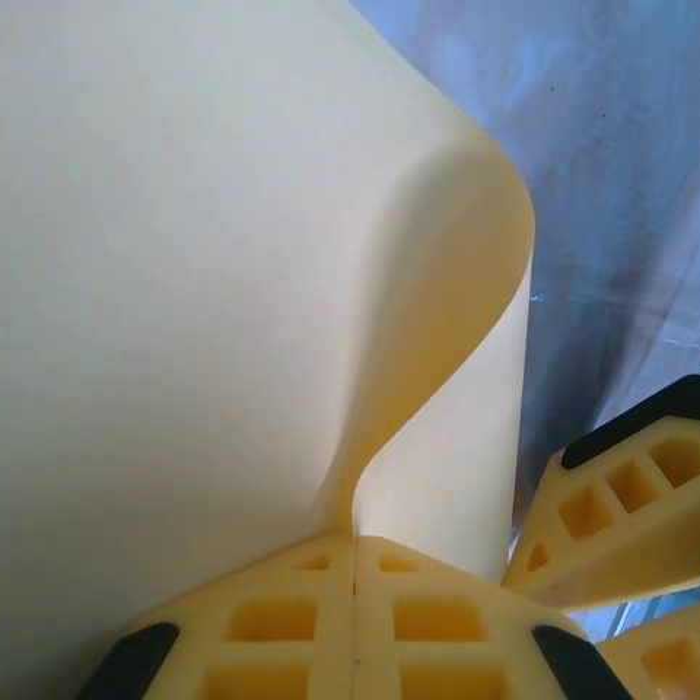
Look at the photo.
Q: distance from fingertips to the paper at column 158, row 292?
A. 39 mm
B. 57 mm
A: B. 57 mm
